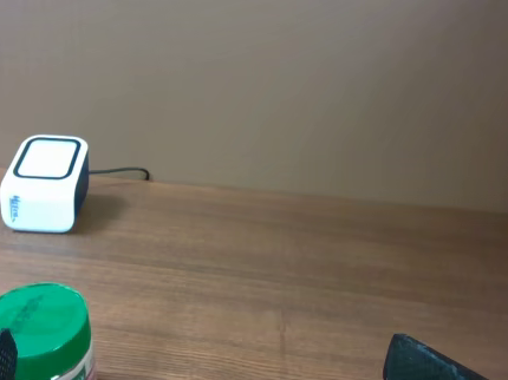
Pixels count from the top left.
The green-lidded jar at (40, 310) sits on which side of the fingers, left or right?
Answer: Hmm, left.
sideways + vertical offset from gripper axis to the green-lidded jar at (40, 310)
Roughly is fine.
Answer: Go 10 centimeters left and 8 centimeters down.
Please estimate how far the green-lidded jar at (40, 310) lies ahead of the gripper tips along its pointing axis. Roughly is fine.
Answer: 12 centimeters from the fingertips.
